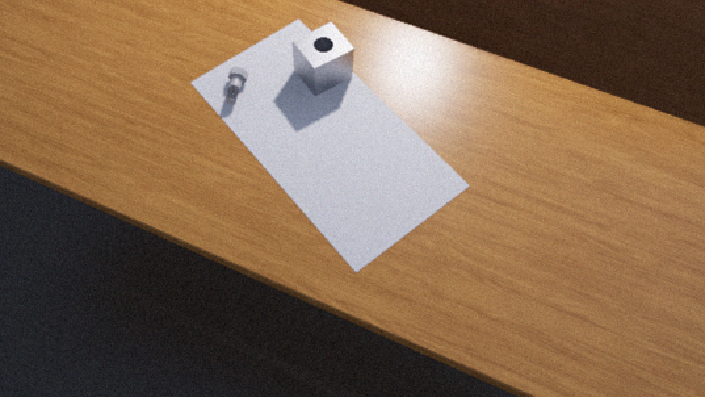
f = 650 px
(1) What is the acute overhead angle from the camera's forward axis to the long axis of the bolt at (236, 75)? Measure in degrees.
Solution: about 5 deg
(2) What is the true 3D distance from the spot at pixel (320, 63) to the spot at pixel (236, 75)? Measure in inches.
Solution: about 6.3 inches
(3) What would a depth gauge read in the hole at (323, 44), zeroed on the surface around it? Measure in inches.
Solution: about 1.1 inches
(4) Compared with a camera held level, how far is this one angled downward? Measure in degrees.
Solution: about 62 deg
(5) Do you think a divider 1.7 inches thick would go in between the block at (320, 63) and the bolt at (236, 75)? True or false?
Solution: true
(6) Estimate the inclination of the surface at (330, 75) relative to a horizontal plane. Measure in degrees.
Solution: about 90 deg
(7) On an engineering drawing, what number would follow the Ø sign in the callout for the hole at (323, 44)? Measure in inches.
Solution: about 1.4 inches
